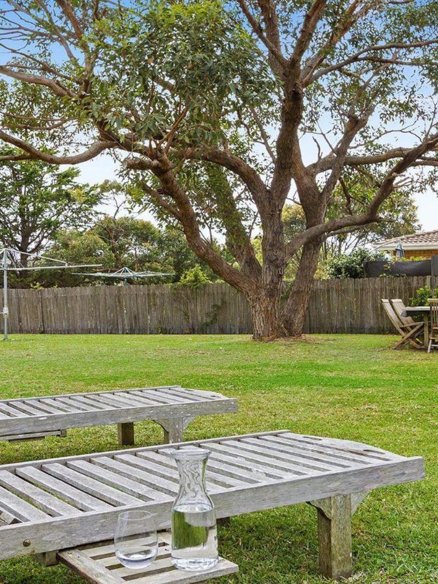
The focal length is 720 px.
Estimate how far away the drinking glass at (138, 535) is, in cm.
224.4
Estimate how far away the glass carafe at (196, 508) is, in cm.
225.2
